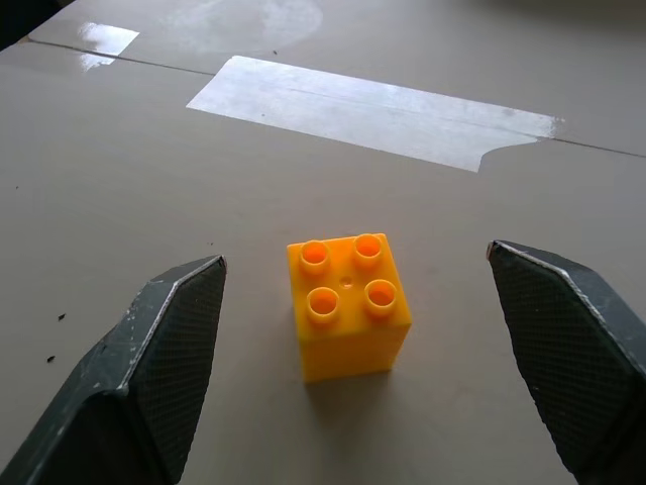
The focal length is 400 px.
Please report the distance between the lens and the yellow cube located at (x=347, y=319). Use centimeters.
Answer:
11.0 cm
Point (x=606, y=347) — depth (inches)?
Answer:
2.4 in
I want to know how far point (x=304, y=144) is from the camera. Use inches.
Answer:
8.3 in
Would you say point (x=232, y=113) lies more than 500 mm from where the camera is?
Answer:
no
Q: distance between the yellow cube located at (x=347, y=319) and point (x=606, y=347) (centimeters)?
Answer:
6.2 cm
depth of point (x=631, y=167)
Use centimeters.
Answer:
19.7 cm
